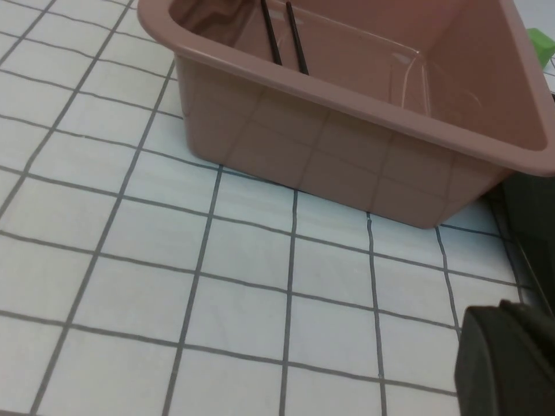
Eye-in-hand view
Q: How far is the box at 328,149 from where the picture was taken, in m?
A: I'd say 0.279 metres.
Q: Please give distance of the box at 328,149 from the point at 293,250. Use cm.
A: That's roughly 5.8 centimetres.
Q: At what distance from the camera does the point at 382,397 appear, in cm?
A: I'd estimate 23.9 centimetres.
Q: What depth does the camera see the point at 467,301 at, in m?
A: 0.297 metres or so.
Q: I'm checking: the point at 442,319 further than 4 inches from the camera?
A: Yes.
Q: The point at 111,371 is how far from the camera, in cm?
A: Its depth is about 21.3 centimetres.
